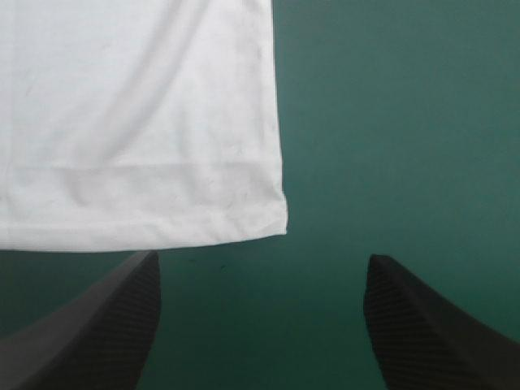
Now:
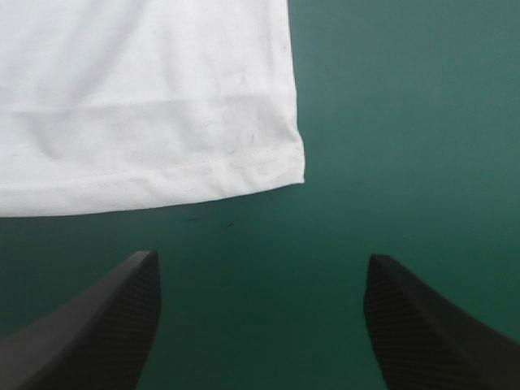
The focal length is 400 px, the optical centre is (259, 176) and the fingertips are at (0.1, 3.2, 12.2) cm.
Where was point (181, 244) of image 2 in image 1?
[181, 281]
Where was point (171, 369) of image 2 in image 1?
out of view
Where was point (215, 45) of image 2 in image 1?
[219, 123]
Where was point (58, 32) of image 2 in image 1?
[96, 108]
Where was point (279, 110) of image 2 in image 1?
[267, 175]
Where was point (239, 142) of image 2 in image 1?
[234, 199]
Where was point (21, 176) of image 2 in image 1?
[54, 218]
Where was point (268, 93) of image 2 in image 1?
[259, 161]
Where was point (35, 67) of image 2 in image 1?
[75, 134]
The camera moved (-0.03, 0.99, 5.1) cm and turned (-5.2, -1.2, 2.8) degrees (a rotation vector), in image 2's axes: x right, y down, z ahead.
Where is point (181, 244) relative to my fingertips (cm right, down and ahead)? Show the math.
Match in image 1: (181, 281)
Lens distortion: small, but the parallax is too slight for a reliable depth
Depth by eye ≈ 22.6 cm
Right of the camera = (x - centre x) × depth / focal length = (181 - 259) × 22.6 / 400 = -4.4 cm
Down from the camera = (y - centre y) × depth / focal length = (244 - 176) × 22.6 / 400 = 3.8 cm
From the fingertips = (right, down, depth) - fingertips = (-4.4, 3.8, 22.6) - (0.1, 3.2, 12.2) = (-4.5, 0.6, 10.4) cm
Between the fingers? no
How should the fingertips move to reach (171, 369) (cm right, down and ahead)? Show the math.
Match in image 1: out of view, so can't triangulate
Depth by eye ≈ 24.1 cm
Right of the camera = (x - centre x) × depth / focal length = (171 - 259) × 24.1 / 400 = -5.3 cm
Down from the camera = (y - centre y) × depth / focal length = (369 - 176) × 24.1 / 400 = 11.6 cm
From the fingertips = (right, down, depth) - fingertips = (-5.3, 11.6, 24.1) - (0.1, 3.2, 12.2) = (-5.4, 8.4, 11.9) cm
Between the fingers? no
